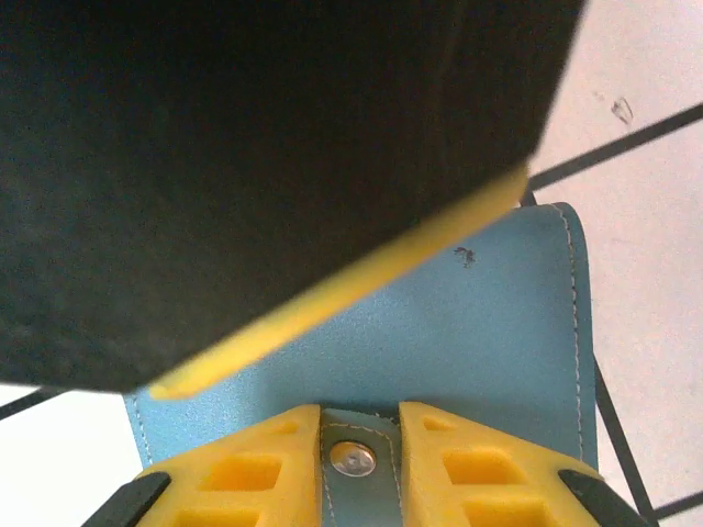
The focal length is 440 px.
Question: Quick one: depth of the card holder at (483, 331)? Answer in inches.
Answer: about 3.3 inches

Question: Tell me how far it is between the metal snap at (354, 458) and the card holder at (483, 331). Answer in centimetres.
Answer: about 3.8 centimetres

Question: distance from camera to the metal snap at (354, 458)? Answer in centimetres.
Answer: about 9.0 centimetres

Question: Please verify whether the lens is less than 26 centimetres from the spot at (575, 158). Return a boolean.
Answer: true

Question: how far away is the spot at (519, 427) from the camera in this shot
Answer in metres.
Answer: about 0.091 metres

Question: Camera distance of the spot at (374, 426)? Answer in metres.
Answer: about 0.089 metres

